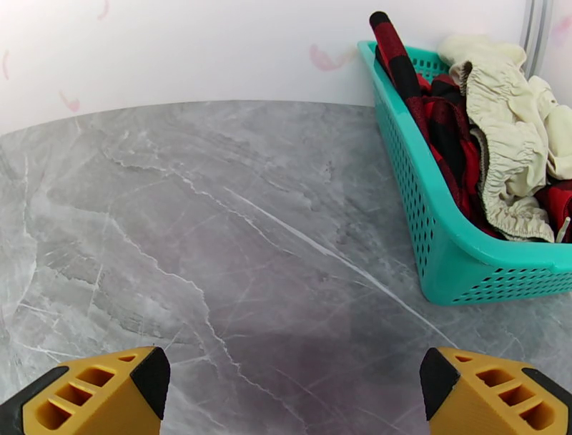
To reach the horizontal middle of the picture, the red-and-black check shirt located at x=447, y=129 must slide left.
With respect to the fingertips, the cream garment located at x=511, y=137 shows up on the right side of the frame.
